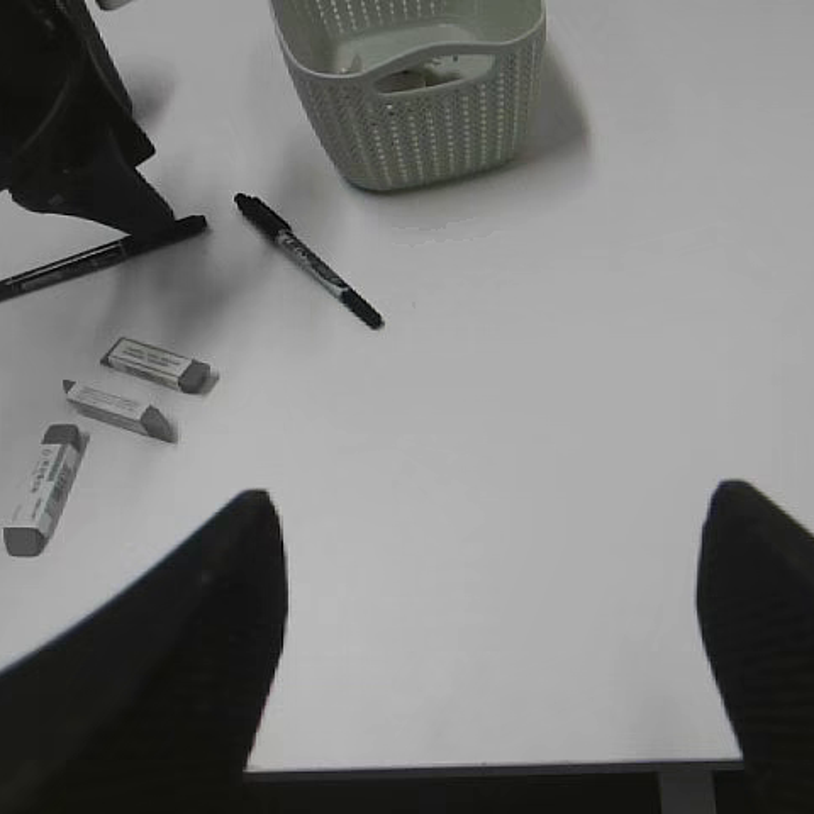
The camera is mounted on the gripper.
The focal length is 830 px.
> If the eraser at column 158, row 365 is the target, which direction of camera turn would correct the aim, right or left?
A) left
B) right
A) left
> Suppose a hand presses on the camera-view left side of the eraser and shoves it sideways; will the eraser go toward the gripper or away from the gripper?
A) toward the gripper
B) away from the gripper
A) toward the gripper
